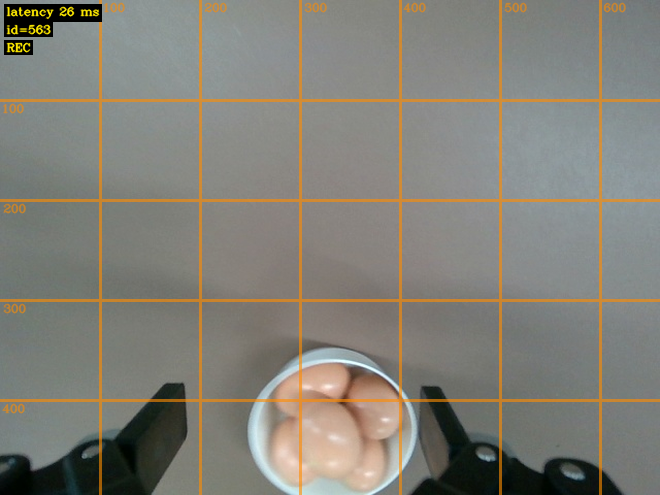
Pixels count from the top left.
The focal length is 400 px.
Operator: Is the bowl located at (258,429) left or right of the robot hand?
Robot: left
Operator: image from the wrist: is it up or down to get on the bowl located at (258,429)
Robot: down
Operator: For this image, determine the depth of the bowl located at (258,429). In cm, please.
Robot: 29.2
